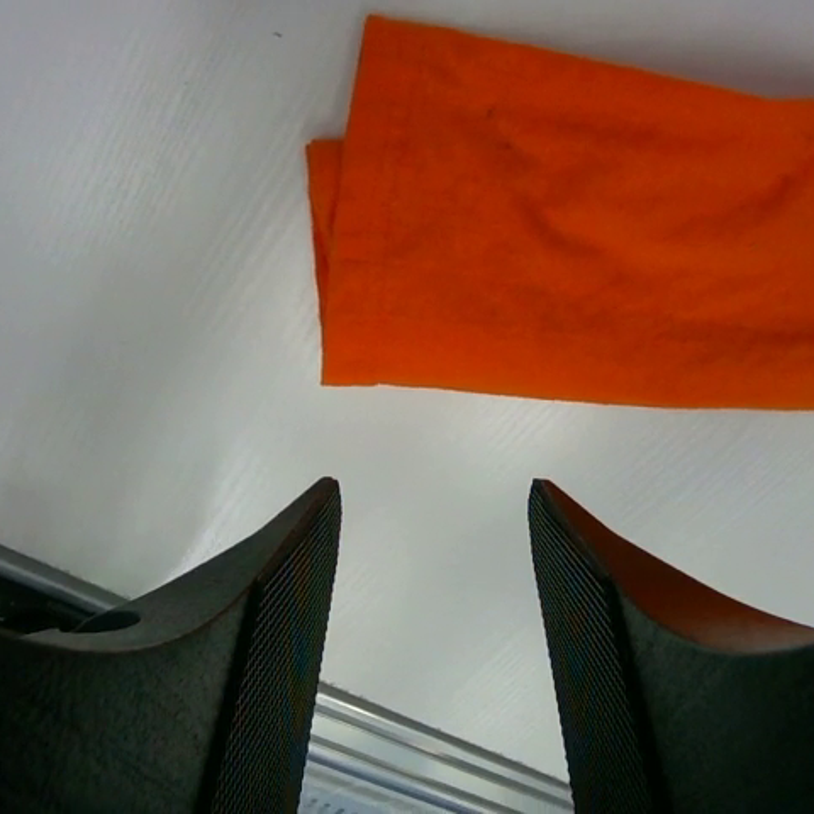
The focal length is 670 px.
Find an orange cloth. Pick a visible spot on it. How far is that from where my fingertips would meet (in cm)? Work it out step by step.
Where the fingertips would meet: at (432, 492), depth ≈ 14.9 cm
Orange cloth: at (545, 224), depth ≈ 25.9 cm
Ahead = object depth - fingertip depth = 25.9 - 14.9 = 11.0 cm
Right of the fingertips ≈ 4.1 cm
Down from the fingertips ≈ -9.1 cm
Straight-line distance = sqrt(ahead^2 + right^2 + down^2) = sqrt(11.0^2 + 4.1^2 + (-9.1)^2) = 14.9 cm
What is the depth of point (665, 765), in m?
0.066
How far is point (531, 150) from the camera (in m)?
0.243
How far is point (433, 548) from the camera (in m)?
0.355
